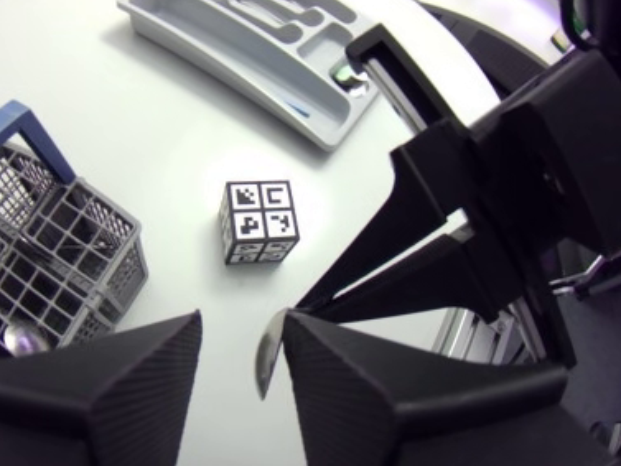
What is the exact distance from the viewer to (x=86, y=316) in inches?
7.75

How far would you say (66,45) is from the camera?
39.8cm

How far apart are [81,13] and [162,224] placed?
0.399 metres

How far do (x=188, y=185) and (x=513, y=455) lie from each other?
0.384 m

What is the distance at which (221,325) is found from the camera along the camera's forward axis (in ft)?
1.106

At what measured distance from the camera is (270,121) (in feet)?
1.461

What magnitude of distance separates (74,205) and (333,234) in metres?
0.269

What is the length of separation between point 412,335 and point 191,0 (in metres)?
0.519

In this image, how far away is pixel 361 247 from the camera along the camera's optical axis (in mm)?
137

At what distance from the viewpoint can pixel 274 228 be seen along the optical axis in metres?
0.326

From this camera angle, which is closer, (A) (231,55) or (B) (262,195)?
(B) (262,195)

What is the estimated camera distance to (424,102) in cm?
13.8

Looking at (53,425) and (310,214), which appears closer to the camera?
(53,425)

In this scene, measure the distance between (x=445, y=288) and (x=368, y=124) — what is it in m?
0.408

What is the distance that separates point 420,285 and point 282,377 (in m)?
0.247

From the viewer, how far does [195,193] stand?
378 millimetres

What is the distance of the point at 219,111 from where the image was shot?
0.428 meters

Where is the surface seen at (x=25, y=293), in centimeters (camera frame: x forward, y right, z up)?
(18.5, -17.9, -4.1)

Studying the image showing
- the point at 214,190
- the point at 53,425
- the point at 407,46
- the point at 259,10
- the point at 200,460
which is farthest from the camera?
the point at 407,46

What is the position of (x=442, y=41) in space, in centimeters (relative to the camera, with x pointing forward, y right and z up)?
(67.2, 29.0, 38.6)

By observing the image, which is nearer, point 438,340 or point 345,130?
point 438,340

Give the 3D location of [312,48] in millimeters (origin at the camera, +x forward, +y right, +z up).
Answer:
(496, 11, 266)

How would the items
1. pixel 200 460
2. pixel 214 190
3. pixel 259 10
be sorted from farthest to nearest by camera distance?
pixel 259 10, pixel 214 190, pixel 200 460
